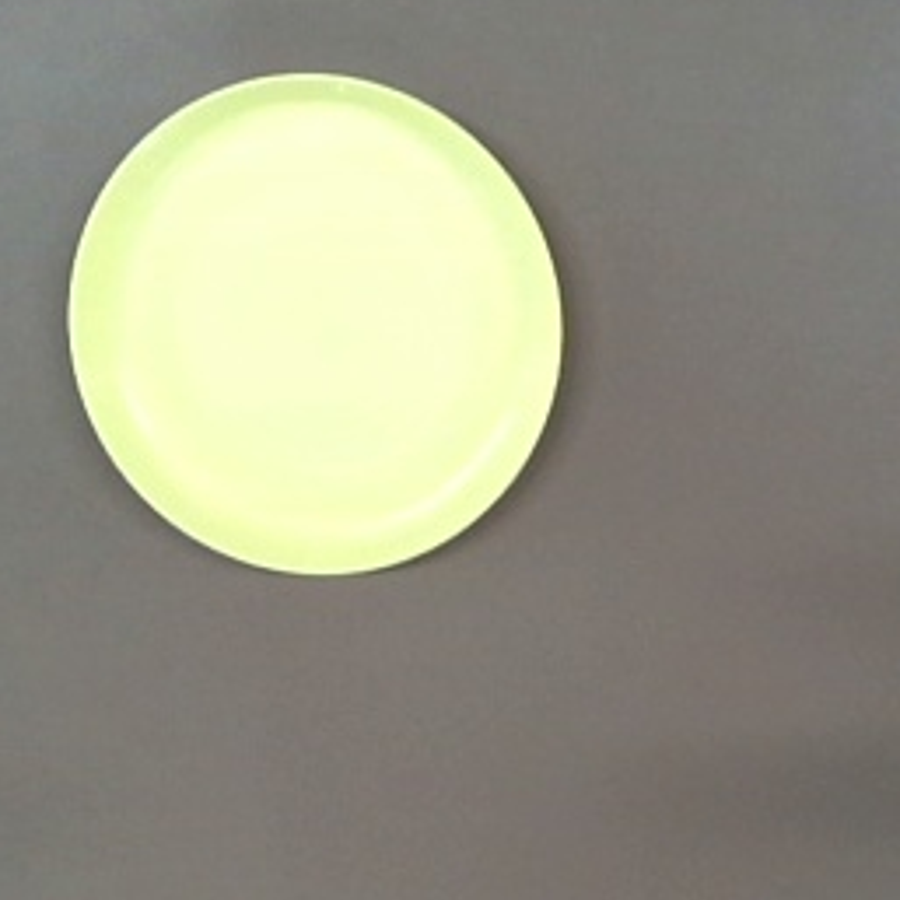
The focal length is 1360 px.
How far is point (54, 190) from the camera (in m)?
0.510
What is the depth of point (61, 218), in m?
0.513
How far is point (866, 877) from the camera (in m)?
0.591
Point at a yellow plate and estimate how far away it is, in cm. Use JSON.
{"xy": [316, 292], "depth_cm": 51.7}
